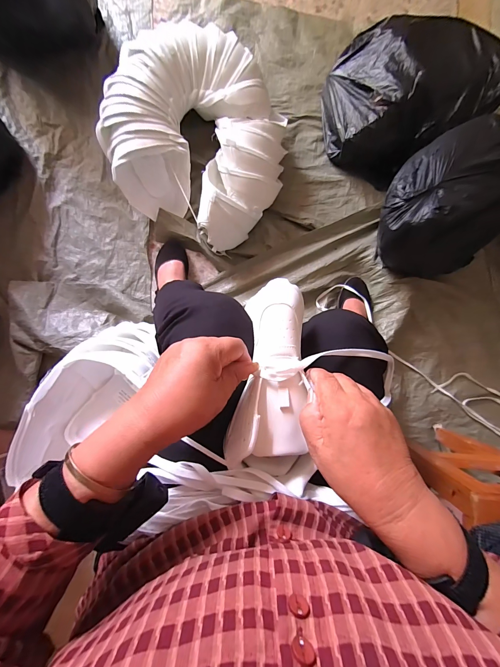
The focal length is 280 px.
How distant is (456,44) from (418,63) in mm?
123

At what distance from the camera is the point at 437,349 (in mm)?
837

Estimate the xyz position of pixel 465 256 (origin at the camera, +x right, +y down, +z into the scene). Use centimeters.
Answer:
(61.7, -22.1, 81.1)

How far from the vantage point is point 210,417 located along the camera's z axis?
0.839 feet

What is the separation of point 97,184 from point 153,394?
33.65 inches

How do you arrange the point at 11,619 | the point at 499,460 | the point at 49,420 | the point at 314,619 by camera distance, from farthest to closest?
the point at 499,460
the point at 49,420
the point at 11,619
the point at 314,619

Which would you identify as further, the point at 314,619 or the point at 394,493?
the point at 394,493

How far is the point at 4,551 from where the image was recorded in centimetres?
19.2

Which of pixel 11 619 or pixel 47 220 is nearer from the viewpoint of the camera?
pixel 11 619

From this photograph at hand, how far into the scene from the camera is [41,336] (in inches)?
28.18

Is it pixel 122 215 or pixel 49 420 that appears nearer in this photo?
pixel 49 420

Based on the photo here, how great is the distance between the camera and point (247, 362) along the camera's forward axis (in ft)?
0.971

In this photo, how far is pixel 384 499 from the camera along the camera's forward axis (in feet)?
0.725

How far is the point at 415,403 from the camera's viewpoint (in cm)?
84.3

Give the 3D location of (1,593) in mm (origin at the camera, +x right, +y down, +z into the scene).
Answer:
(-164, 171, 187)

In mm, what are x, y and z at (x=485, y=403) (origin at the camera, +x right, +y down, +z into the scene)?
(739, 220, 889)

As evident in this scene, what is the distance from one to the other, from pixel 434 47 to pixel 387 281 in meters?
0.560

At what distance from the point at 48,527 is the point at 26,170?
0.989m

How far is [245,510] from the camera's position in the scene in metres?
0.267

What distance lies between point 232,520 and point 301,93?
1131mm

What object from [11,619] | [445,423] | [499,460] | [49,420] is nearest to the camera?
[11,619]

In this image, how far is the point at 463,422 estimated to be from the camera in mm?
843

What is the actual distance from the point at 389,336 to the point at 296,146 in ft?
2.106
